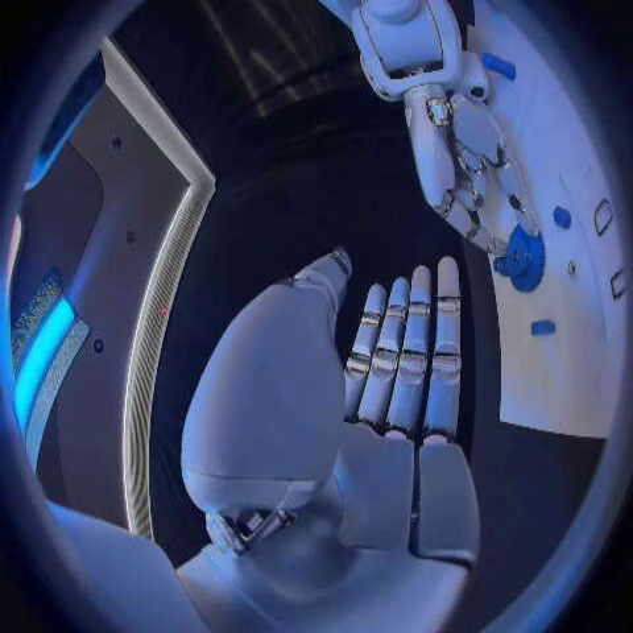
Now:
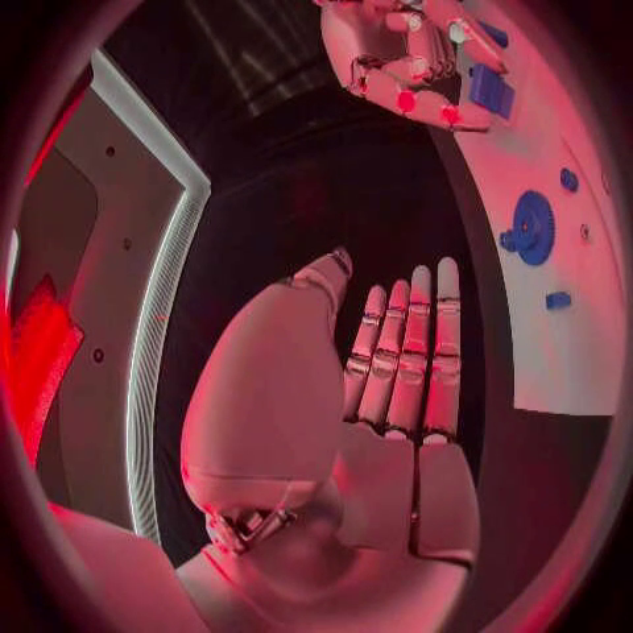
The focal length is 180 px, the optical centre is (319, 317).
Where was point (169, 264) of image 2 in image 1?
[171, 259]
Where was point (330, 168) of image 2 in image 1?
[335, 174]
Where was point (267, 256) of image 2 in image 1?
[269, 258]
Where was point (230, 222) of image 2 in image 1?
[233, 221]
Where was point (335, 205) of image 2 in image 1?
[339, 211]
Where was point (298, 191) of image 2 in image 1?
[303, 195]
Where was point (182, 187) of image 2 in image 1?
[187, 183]
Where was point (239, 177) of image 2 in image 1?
[244, 176]
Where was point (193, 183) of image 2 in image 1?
[198, 180]
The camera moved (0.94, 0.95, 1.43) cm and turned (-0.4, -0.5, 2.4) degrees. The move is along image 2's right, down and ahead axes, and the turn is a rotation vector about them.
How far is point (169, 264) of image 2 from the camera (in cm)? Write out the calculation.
In image 1: (171, 259)
Lens distortion: too large to triangulate
Depth by eye ≈ 99.7 cm
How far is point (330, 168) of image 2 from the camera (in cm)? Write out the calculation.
In image 1: (335, 174)
Lens distortion: too large to triangulate
Depth by eye ≈ 87.8 cm
